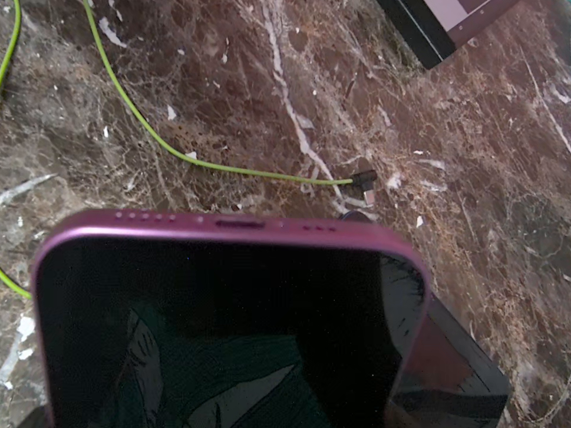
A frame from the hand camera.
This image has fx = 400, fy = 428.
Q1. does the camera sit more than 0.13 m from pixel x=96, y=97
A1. Yes

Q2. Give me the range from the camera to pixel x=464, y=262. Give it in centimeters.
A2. Its depth is about 31 cm.

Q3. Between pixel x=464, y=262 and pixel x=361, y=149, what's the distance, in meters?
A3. They're about 0.10 m apart.

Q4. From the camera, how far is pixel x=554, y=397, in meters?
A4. Depth: 0.32 m.

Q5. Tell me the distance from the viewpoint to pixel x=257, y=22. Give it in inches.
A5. Close to 11 in.

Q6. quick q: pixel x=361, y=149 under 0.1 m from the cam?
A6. No

